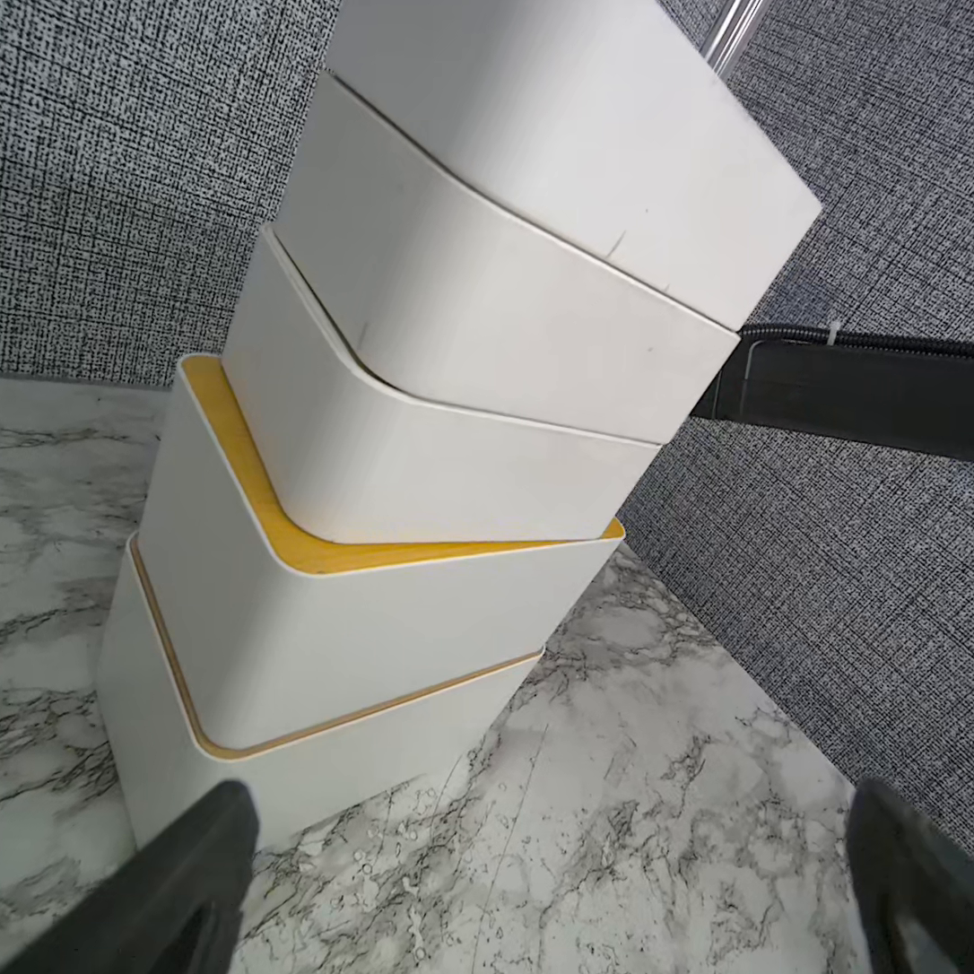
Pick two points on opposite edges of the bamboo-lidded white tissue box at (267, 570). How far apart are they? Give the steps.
Physical size ~ 18.6 cm
Edge pixels: (142, 519), (497, 665)
Apparent size = sqrt((497 - 142)**2 + (665 - 519)**2) = 384 px
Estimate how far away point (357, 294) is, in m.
0.19
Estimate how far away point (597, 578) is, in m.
0.69
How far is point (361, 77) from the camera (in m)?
0.20
